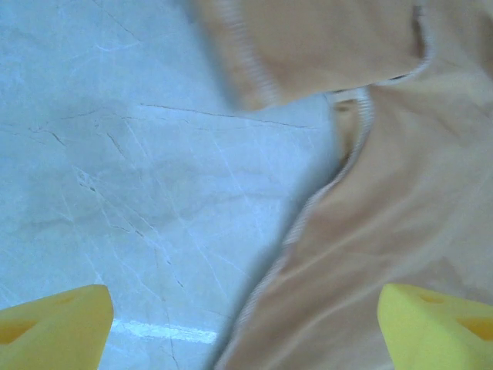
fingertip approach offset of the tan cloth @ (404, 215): 13.9 centimetres
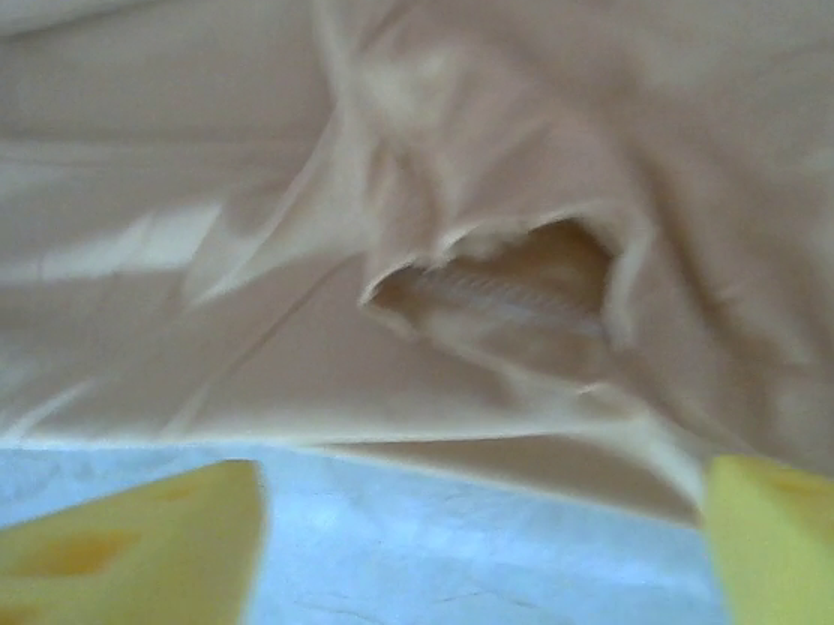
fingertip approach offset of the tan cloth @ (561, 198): 6.0 centimetres
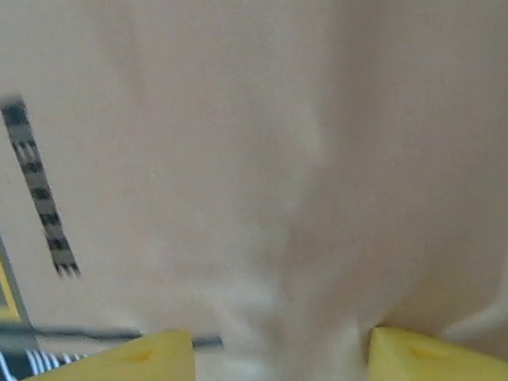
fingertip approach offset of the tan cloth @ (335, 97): 1.4 centimetres
